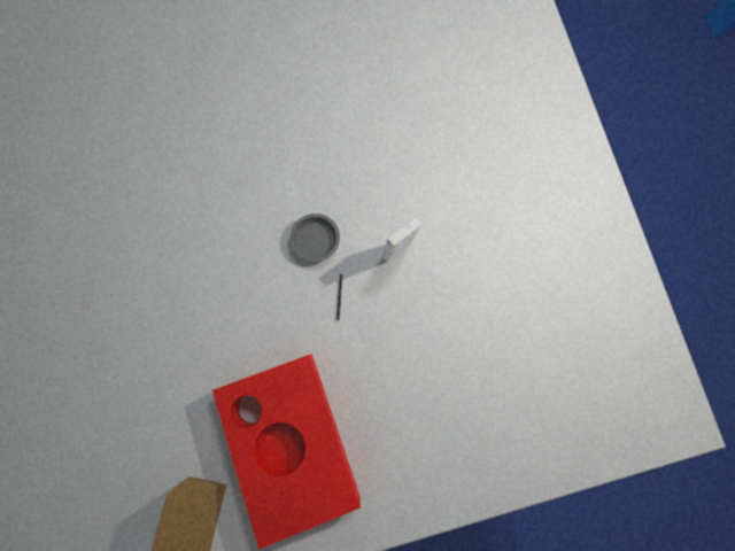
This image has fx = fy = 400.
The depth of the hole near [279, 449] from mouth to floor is 2 centimetres.
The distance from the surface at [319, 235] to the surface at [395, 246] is 11 centimetres.
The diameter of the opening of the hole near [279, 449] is 5 centimetres.
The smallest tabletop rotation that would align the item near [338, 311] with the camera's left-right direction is 87 degrees.
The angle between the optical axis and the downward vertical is 10 degrees.
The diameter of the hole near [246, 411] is 3 centimetres.
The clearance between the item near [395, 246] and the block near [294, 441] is 14 centimetres.
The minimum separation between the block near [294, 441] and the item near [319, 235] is 11 centimetres.
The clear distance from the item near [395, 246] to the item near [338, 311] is 5 centimetres.
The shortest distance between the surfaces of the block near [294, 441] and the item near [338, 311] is 5 centimetres.
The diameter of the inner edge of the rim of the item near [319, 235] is 5 centimetres.
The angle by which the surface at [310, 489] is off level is 0 degrees.
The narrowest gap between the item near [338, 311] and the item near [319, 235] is 2 centimetres.
